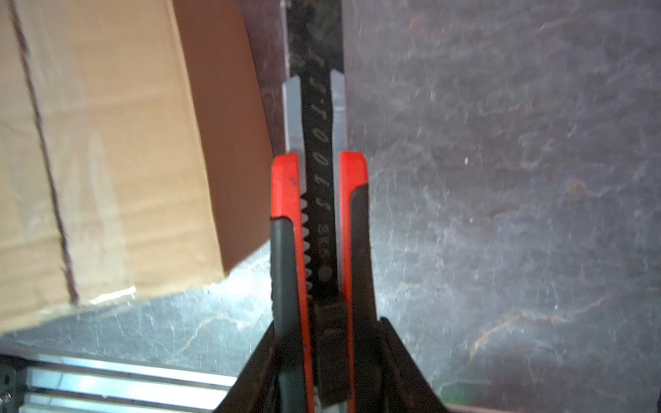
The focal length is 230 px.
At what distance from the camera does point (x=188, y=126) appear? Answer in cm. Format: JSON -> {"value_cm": 10.4}
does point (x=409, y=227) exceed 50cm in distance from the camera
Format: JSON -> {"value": false}
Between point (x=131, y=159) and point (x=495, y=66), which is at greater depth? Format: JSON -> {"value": "point (x=495, y=66)"}
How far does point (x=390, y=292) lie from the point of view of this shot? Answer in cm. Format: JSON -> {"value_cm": 27.4}
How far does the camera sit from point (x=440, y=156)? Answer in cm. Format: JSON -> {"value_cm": 26.9}
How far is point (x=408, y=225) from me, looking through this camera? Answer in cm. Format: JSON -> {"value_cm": 27.2}
